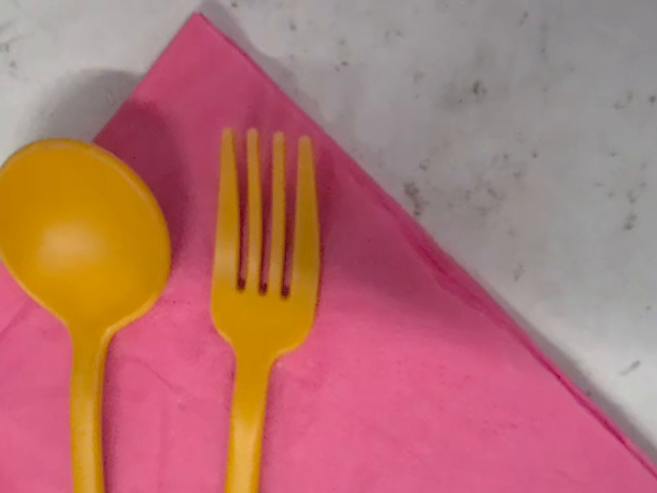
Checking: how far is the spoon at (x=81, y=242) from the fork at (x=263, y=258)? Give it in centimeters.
Straight line: 3.9 centimeters.
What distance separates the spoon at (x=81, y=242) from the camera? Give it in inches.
About 5.3 inches from the camera.
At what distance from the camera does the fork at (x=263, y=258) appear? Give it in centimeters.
I'd estimate 14.2 centimeters.
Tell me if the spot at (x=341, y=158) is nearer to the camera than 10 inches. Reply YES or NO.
YES
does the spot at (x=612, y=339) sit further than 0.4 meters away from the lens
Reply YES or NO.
NO
